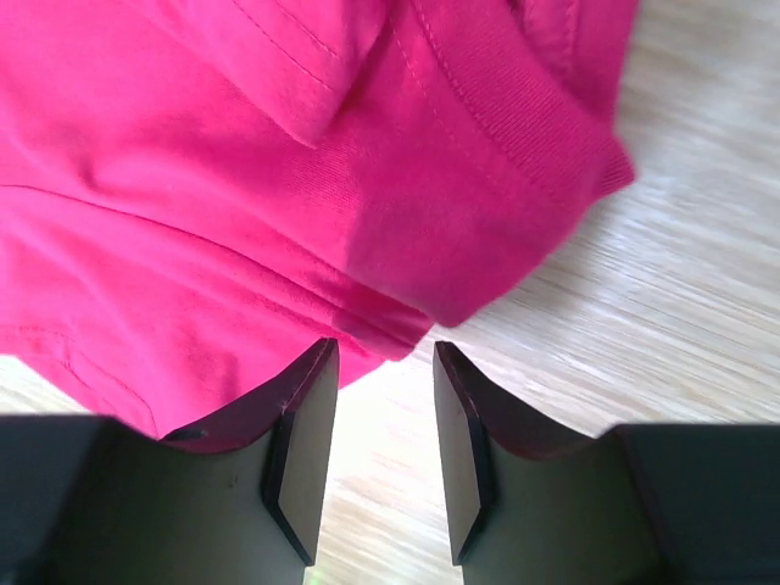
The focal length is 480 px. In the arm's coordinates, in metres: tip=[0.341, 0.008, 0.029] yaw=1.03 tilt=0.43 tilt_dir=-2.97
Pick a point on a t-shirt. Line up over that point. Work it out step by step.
T-shirt: pixel (241, 182)
Going straight down, the gripper lands at: (395, 324)
Error right in the image ~ -0.048 m
Error up in the image ~ 0.046 m
Image right, in the arm's axes = (cos(yaw), sin(yaw)) = (cos(1.03), sin(1.03)) = (0.515, 0.857)
Image up, in the arm's axes = (-sin(yaw), cos(yaw)) = (-0.857, 0.515)
Move = error right * image right + error up * image up = -0.048 * (0.515, 0.857) + 0.046 * (-0.857, 0.515) = (-0.064, -0.017) m
Goal = tip + move = (0.341, 0.008) + (-0.064, -0.017) = (0.277, -0.009) m
Distance to move = sqrt((-0.064)**2 + (-0.017)**2) = 0.066 m
Lined up before the move (within 0.02 m)? 0.066 >= 0.02, so no
